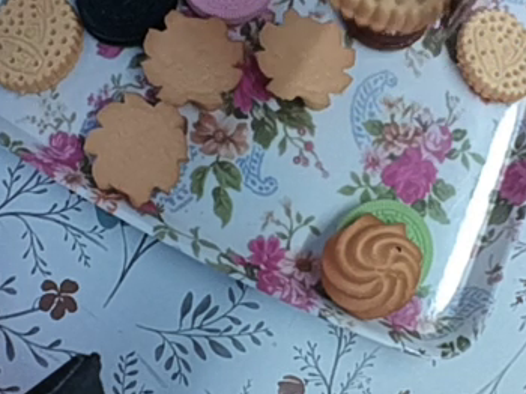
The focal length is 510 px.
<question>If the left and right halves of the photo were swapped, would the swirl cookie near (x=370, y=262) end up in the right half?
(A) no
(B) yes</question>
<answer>A</answer>
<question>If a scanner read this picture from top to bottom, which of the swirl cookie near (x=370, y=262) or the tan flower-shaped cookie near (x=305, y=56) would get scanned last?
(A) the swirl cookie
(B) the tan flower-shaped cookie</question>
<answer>A</answer>
